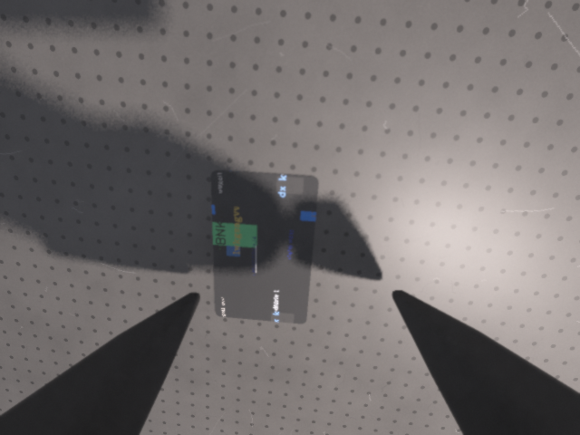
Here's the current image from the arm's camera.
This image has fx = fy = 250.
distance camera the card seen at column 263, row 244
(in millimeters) I'd say 132 millimeters.
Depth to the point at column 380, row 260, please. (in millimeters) I'd say 131 millimeters.
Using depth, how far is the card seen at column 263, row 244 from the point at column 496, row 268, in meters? I get 0.122 meters.
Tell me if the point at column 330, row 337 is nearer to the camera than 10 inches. Yes.
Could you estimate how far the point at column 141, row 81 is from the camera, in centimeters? 11.4 centimeters, roughly.
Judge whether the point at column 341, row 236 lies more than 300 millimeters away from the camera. No.
